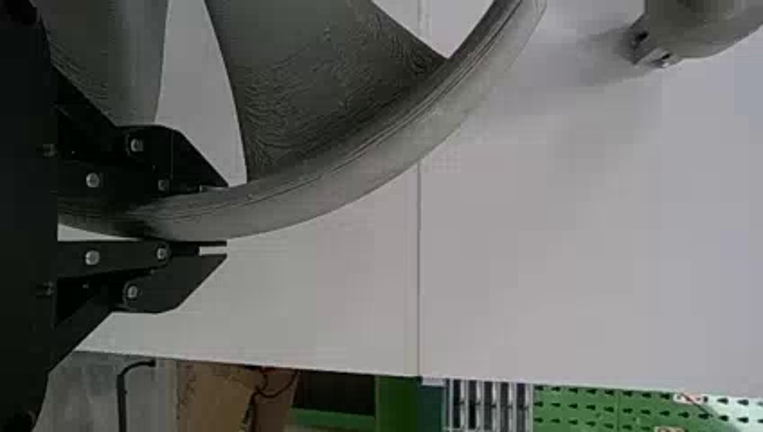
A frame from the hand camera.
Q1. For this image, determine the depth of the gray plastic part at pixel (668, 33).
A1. I'd say 25.5 centimeters.

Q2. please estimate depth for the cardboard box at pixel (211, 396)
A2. I'd say 74.3 centimeters.

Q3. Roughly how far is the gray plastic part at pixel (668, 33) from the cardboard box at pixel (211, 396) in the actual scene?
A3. They're about 85.3 centimeters apart.

